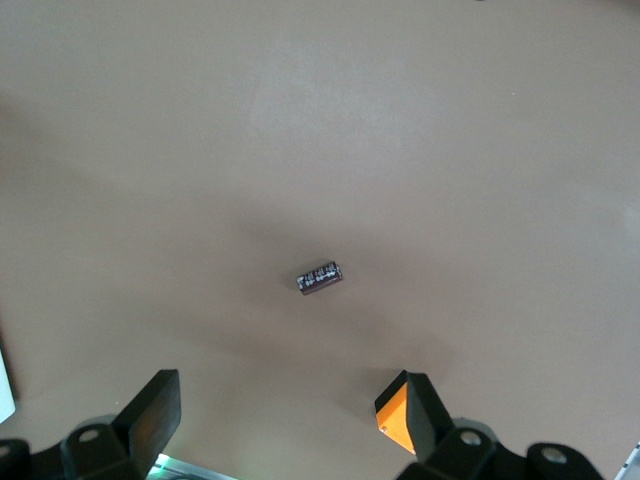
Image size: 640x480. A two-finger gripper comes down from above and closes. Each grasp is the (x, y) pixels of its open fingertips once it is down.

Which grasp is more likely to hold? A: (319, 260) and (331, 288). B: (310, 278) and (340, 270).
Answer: A

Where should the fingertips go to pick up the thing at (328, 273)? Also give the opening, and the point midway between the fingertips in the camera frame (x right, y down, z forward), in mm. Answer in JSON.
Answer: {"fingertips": [[313, 262], [326, 290]], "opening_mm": 48, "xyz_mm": [-4, 52, 571]}

